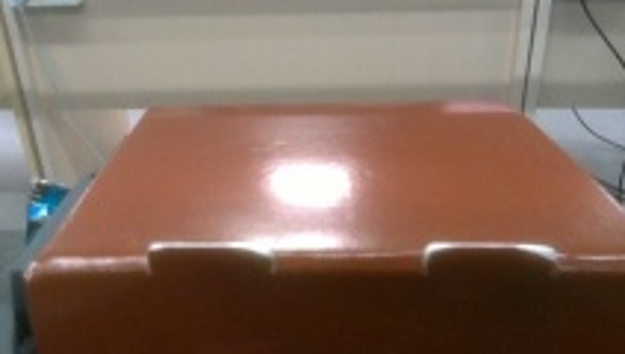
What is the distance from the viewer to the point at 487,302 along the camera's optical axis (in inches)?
2.71

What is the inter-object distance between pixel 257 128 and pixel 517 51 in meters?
1.370

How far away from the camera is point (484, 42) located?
1384mm

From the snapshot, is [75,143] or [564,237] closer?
[564,237]

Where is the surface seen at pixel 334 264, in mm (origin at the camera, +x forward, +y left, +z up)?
(67, -2, -9)

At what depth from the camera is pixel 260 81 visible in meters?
1.440

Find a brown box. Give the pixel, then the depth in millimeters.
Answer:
[358, 293], 68 millimeters

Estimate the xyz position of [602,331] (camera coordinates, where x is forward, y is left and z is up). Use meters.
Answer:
(0.070, -0.030, -0.016)

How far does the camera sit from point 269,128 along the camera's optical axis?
10.2cm

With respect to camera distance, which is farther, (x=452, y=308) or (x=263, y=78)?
(x=263, y=78)

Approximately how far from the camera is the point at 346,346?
7.0cm

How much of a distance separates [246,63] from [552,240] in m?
1.383

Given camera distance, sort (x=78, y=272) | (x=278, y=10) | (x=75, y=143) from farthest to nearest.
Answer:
(x=75, y=143) → (x=278, y=10) → (x=78, y=272)

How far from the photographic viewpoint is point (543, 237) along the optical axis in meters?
0.071

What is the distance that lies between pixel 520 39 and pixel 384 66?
281 millimetres

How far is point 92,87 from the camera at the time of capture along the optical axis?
1.465 metres

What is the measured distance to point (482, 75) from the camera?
1.421 m
